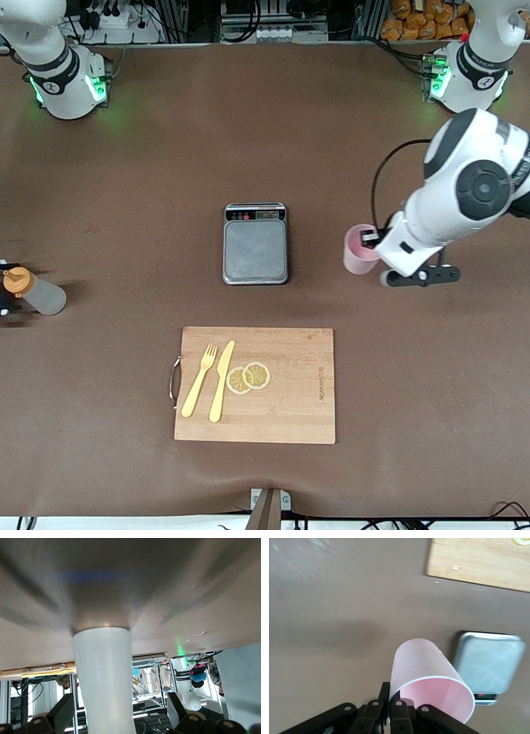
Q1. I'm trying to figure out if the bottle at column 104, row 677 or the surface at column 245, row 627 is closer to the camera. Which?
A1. the bottle at column 104, row 677

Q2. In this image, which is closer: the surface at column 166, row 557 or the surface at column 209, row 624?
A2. It looks like the surface at column 166, row 557 is nearer.

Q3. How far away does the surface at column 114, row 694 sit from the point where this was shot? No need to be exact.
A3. Roughly 6in.

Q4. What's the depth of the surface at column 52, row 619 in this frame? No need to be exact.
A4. The surface at column 52, row 619 sits about 5in away.

